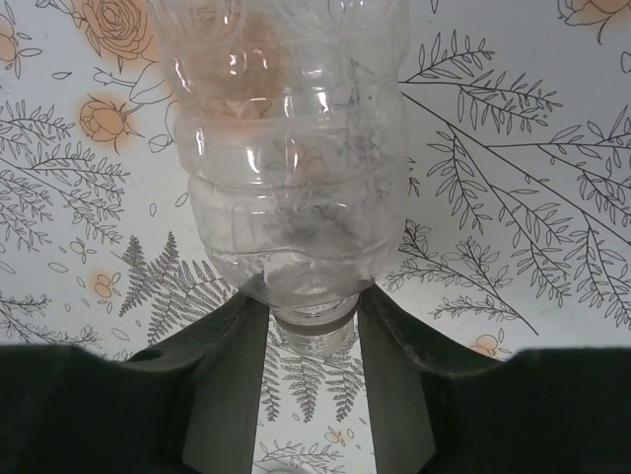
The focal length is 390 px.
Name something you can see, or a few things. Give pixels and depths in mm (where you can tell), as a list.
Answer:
- clear bottle (291,178)
- tabletop (532,197): 137 mm

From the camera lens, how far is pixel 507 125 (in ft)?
0.422

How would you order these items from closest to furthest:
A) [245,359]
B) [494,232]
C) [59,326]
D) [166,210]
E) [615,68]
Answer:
[245,359]
[615,68]
[494,232]
[166,210]
[59,326]

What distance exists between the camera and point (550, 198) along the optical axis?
136 mm

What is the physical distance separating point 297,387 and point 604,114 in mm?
170

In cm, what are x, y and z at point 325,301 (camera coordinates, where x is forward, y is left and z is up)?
(12.5, -0.3, -2.1)

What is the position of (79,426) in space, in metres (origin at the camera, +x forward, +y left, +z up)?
(0.036, 0.022, -0.018)

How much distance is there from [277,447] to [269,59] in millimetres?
199

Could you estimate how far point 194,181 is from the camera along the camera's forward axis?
157 mm

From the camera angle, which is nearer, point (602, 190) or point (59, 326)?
point (602, 190)

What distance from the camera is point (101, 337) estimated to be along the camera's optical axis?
0.205 metres

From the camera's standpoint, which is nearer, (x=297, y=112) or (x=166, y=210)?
(x=297, y=112)

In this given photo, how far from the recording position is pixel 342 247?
0.122m

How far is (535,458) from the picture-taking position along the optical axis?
0.111ft

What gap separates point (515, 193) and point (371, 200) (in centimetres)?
5.4

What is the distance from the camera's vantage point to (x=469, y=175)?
137 millimetres

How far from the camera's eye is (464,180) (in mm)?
138

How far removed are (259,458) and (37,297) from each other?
15.0 cm
